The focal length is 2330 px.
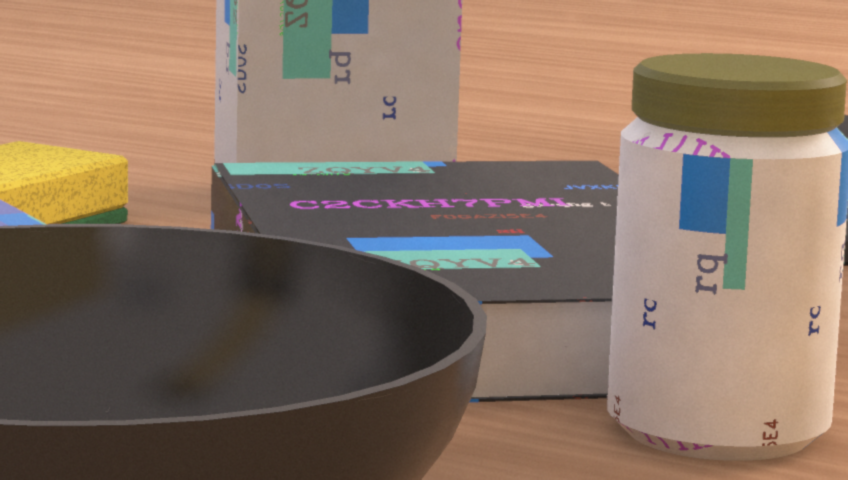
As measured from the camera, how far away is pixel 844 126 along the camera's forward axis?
3.711 ft

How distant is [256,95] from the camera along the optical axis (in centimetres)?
92.6

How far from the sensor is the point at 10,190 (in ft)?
2.797

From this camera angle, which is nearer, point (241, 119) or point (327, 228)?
point (327, 228)

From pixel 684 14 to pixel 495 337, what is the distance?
1.020 meters

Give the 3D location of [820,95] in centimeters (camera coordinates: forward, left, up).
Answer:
(62.2, -10.6, 3.9)

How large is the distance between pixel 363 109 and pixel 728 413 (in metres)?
0.340

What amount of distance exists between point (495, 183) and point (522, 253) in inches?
4.62

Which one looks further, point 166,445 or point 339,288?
point 339,288

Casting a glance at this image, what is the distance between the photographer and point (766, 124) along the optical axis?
617 millimetres

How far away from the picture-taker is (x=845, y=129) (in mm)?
1122

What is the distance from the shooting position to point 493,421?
0.669 meters

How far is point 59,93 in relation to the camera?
123.1 centimetres

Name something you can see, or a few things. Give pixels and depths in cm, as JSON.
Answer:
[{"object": "jar", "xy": [729, 255], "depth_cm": 62.2}]

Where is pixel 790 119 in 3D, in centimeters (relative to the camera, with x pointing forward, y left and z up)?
(61.8, -9.7, 3.2)

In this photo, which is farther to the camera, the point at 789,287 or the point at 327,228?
the point at 327,228

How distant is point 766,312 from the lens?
62.5cm

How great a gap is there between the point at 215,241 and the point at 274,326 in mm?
28
